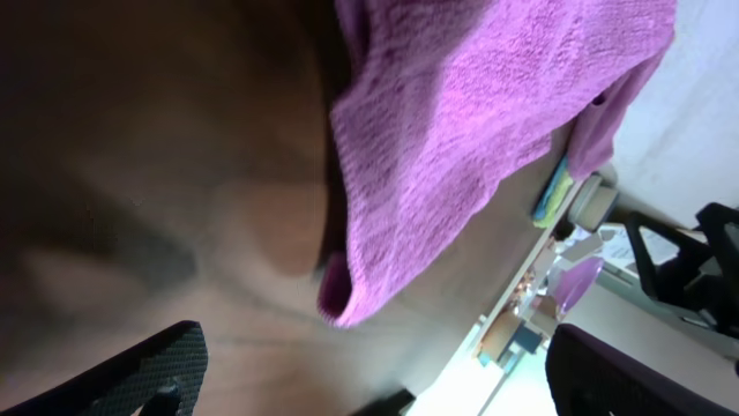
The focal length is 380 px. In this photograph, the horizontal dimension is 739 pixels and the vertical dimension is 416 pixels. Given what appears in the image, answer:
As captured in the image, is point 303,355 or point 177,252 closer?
point 177,252

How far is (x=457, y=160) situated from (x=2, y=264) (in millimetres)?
174

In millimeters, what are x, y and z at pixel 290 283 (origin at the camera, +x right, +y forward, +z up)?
(-35, 161, -32)

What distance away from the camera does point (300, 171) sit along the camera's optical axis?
5.00 inches

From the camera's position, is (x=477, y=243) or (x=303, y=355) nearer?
(x=303, y=355)

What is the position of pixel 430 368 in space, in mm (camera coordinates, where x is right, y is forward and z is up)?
(108, 699, -297)

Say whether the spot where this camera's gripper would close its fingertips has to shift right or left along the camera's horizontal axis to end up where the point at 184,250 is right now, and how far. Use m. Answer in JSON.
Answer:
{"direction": "left", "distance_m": 0.052}

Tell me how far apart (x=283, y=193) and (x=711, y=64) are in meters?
0.881

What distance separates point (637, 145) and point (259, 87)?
1.182 meters

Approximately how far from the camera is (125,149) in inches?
3.08

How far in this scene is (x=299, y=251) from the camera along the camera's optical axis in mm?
153

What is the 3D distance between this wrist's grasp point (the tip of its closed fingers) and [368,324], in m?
0.196

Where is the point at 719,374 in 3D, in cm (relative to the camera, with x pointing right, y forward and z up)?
(223.8, 239.5, -106.8)

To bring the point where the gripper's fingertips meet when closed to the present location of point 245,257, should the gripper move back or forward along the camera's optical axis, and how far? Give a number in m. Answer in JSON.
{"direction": "forward", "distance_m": 0.033}

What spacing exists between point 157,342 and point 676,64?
945 millimetres

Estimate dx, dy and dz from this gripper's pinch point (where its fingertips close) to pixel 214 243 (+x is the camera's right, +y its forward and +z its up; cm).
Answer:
(-4.7, 1.8, 2.3)

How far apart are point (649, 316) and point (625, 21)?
3.124 meters

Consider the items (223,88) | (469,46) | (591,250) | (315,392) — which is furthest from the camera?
(591,250)

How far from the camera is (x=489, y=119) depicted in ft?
0.579

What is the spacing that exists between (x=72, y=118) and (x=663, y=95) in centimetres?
102.7

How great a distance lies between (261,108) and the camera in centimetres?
10.0

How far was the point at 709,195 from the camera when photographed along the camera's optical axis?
1017 millimetres

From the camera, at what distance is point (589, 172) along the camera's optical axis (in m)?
0.624

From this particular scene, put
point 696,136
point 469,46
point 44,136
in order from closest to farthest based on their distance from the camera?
point 44,136
point 469,46
point 696,136

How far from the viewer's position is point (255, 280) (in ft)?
0.459

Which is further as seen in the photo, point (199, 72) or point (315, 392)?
point (315, 392)

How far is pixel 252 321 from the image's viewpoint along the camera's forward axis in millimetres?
154
